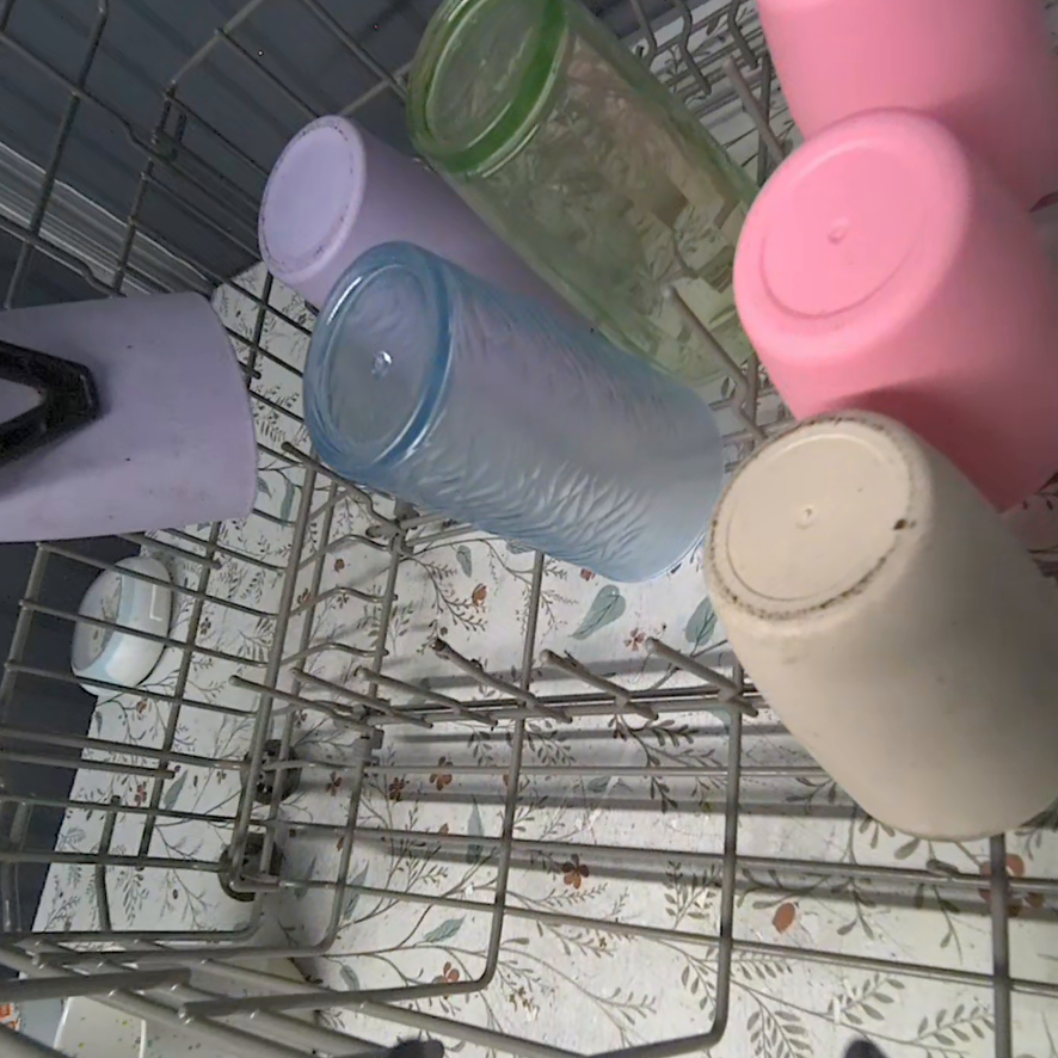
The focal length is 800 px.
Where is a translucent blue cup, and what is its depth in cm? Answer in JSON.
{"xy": [480, 411], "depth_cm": 23.0}
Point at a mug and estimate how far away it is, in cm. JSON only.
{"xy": [154, 1057], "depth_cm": 35.6}
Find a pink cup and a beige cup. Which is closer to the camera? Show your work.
Pink cup: pixel (903, 306), depth: about 17.5 cm
Beige cup: pixel (886, 604), depth: about 15.3 cm
Compare the depths: 15.3 < 17.5
Closer: beige cup
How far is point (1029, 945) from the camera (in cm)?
25.3
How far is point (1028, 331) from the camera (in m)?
0.19
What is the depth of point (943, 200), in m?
0.17
